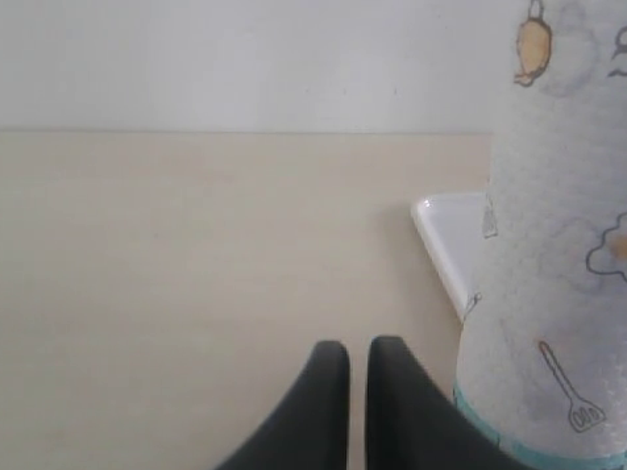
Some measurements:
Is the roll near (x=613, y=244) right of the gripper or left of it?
Right
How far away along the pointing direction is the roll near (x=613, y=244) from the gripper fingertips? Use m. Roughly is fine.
Approx. 0.08 metres
